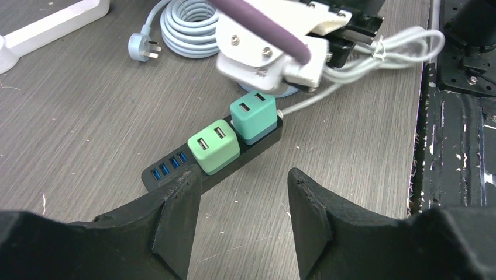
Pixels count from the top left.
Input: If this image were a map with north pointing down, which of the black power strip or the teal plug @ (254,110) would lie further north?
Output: the black power strip
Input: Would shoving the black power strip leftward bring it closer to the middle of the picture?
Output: no
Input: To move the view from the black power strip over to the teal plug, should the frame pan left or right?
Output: right
